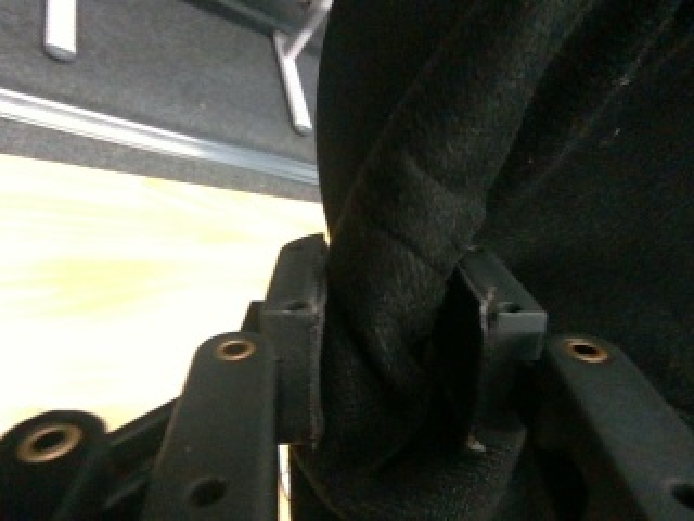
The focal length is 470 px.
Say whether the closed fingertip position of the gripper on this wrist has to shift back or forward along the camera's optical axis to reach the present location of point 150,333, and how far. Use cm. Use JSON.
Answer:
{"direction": "forward", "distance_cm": 24.4}

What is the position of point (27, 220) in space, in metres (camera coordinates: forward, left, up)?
(0.341, 0.236, 0.030)

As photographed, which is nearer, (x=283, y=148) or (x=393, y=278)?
(x=393, y=278)

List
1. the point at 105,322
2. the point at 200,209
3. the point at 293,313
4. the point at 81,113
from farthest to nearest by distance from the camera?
the point at 81,113 → the point at 200,209 → the point at 105,322 → the point at 293,313

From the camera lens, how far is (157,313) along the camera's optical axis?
0.369 meters

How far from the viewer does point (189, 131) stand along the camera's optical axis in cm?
133.8

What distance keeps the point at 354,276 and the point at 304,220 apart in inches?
17.55

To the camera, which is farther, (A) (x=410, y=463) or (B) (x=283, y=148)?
(B) (x=283, y=148)

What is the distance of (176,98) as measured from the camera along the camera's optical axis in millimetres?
1370

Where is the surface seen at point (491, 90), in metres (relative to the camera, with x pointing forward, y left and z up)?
(0.078, -0.024, 0.028)

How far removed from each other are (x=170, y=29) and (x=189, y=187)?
52.13 inches

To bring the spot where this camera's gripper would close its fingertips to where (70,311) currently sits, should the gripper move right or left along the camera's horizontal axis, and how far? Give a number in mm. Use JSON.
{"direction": "left", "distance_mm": 204}

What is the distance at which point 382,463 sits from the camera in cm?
8.8

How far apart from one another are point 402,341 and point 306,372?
0.061ft

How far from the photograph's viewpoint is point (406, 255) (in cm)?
8.3

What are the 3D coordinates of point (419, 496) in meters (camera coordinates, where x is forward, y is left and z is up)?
(0.086, -0.013, -0.043)

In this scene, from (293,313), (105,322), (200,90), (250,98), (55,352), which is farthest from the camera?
(250,98)

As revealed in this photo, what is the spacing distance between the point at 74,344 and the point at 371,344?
310 mm

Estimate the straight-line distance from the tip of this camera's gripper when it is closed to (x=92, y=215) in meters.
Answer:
0.340

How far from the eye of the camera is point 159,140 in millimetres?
1259

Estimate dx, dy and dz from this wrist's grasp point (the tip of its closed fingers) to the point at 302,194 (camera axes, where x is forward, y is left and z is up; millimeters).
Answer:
(1386, 150, 218)

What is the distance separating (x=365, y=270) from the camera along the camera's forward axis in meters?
0.084

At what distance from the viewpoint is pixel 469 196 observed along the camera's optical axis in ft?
0.275

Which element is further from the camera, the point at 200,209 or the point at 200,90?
the point at 200,90

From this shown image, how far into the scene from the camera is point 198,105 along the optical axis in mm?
1410

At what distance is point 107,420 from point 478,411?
0.306 meters

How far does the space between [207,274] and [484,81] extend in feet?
1.211
